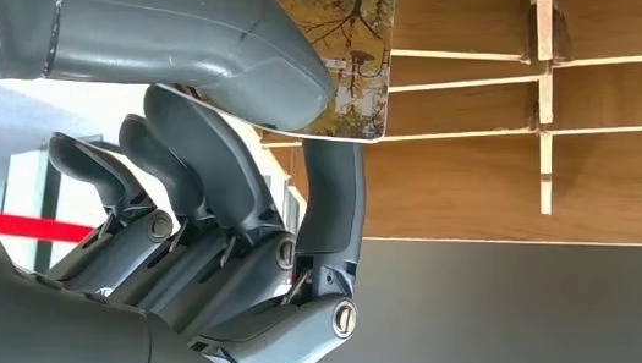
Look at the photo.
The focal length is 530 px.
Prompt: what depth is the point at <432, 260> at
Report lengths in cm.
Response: 32.6 cm

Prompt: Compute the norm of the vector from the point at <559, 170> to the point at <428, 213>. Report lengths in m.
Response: 0.058 m

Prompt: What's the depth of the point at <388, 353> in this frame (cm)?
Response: 30.7 cm

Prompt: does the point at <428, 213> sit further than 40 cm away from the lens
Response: no

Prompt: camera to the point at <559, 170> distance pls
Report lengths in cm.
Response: 22.1 cm

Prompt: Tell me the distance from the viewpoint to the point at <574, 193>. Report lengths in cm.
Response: 21.6 cm

